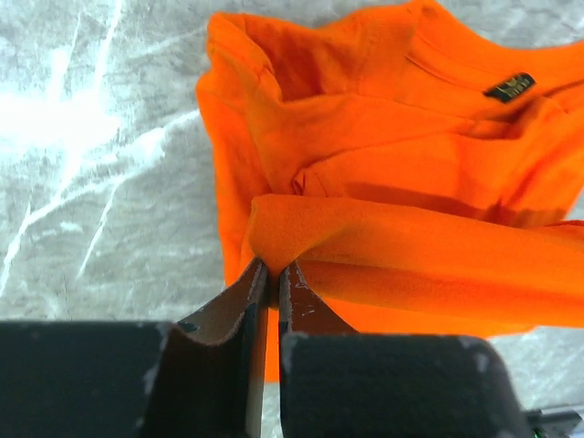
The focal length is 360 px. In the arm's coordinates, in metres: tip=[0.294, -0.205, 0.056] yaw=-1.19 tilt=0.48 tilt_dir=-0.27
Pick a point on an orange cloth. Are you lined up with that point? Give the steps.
Orange cloth: at (418, 193)
Spot straight below the gripper: (254, 214)
Gap right in the picture ≈ 0.090 m
Gap up in the picture ≈ 0.006 m
Picture right, in the arm's axes = (cos(yaw), sin(yaw)) = (cos(-1.19), sin(-1.19)) = (0.372, -0.928)
Picture up, in the arm's axes = (-sin(yaw), cos(yaw)) = (0.928, 0.372)
Move = gap right · picture right + gap up · picture up = 0.090 · (0.372, -0.928) + 0.006 · (0.928, 0.372) = (0.039, -0.081) m
Target = tip + move = (0.294, -0.205) + (0.039, -0.081) = (0.333, -0.286) m
Distance to move = √(0.039² + (-0.081)²) = 0.090 m
Lined up (within 0.02 m)? 0.090 ≥ 0.02, so no
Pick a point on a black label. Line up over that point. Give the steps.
Black label: at (514, 87)
Spot straight below the gripper: (254, 214)
Gap right in the picture ≈ 0.137 m
Gap up in the picture ≈ 0.060 m
Picture right, in the arm's axes = (cos(yaw), sin(yaw)) = (cos(-1.19), sin(-1.19)) = (0.372, -0.928)
Picture up, in the arm's axes = (-sin(yaw), cos(yaw)) = (0.928, 0.372)
Move = gap right · picture right + gap up · picture up = 0.137 · (0.372, -0.928) + 0.060 · (0.928, 0.372) = (0.107, -0.105) m
Target = tip + move = (0.294, -0.205) + (0.107, -0.105) = (0.401, -0.310) m
Distance to move = √(0.107² + (-0.105)²) = 0.150 m
Already lined up (within 0.02 m)? 0.150 ≥ 0.02, so no
